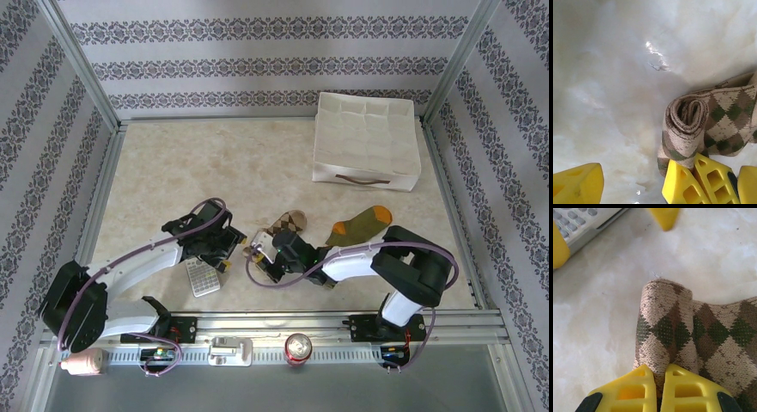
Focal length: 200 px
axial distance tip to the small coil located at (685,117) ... 4.4 cm
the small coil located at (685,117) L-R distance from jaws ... 0.9 cm right
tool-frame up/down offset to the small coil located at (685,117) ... 0.5 cm up
